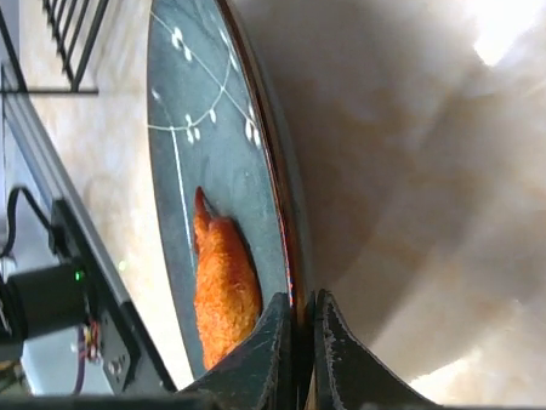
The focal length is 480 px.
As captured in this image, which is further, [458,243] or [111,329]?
[111,329]

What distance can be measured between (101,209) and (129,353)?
4.96 inches

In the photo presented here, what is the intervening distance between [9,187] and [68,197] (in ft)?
0.943

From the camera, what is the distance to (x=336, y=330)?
107 mm

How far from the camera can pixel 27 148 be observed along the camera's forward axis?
589 millimetres

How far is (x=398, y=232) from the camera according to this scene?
17.0 centimetres

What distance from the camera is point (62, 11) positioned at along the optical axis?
0.388 metres

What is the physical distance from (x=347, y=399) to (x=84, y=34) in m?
0.368

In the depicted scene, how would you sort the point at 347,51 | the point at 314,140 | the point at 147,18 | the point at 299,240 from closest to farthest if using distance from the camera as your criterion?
the point at 299,240 → the point at 347,51 → the point at 314,140 → the point at 147,18

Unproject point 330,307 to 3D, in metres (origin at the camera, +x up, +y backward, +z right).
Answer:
(-0.027, -0.124, 0.015)

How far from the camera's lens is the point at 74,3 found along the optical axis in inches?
14.42

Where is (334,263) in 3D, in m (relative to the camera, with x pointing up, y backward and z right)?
(-0.025, -0.200, 0.026)

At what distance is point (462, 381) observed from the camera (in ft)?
0.514

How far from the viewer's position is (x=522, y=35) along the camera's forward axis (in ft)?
0.411

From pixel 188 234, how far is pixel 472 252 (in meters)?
0.170

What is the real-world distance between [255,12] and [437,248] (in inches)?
5.14

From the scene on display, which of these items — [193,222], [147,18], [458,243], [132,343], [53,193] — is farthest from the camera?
[53,193]

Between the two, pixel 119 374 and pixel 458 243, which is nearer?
pixel 458 243

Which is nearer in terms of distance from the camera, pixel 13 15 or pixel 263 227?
pixel 263 227

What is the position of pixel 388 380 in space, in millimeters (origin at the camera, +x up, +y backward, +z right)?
(-30, -79, 20)

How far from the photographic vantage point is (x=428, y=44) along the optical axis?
149 millimetres

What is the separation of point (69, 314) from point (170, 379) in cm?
12.8

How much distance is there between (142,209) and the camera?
0.355 m
